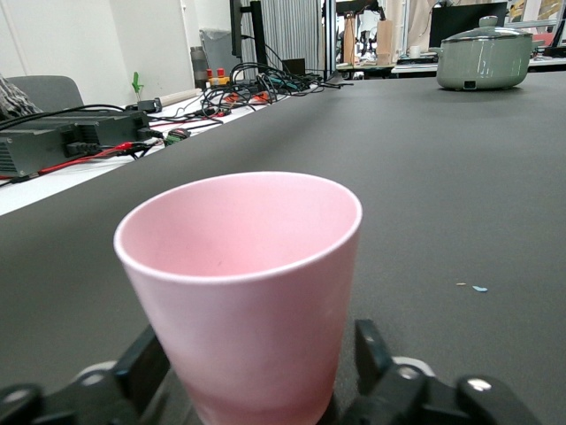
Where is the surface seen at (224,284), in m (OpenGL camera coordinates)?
(-0.014, -0.016, -0.078)

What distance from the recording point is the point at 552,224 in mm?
255

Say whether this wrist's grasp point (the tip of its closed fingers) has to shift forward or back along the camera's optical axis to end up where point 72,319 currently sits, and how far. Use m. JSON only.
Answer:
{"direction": "forward", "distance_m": 0.029}

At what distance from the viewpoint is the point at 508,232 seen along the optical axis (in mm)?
249

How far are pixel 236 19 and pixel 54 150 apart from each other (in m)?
0.873

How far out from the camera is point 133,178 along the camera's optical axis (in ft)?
1.416

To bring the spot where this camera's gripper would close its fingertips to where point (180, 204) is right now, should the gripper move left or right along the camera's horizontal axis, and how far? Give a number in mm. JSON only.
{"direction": "left", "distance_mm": 29}

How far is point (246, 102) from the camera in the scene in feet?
3.551

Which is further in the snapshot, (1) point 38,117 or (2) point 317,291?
(1) point 38,117

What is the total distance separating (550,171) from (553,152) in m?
0.084

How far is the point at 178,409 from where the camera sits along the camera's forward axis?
0.138m

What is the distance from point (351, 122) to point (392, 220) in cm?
43.0

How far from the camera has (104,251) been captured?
0.264 m

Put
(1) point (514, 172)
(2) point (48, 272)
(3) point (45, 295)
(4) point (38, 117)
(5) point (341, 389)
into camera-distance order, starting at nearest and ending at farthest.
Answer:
(5) point (341, 389)
(3) point (45, 295)
(2) point (48, 272)
(1) point (514, 172)
(4) point (38, 117)

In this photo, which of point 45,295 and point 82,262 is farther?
point 82,262

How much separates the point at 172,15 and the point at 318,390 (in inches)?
110.19

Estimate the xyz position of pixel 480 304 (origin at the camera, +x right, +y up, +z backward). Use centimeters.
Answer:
(10.4, -4.7, -18.2)

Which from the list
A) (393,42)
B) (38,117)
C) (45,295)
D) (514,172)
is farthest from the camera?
(393,42)

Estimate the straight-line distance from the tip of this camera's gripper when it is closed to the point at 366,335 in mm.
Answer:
53

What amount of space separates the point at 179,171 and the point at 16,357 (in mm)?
305

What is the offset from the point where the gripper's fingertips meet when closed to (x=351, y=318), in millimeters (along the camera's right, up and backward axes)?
(45, 9, -14)

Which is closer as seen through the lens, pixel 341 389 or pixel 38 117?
pixel 341 389

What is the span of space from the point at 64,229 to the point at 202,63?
5.390 feet

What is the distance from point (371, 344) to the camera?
130 millimetres

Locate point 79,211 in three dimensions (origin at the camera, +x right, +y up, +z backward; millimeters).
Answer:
(-208, 5, -343)

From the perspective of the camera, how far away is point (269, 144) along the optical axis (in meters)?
0.548

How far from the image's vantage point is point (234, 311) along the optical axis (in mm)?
82
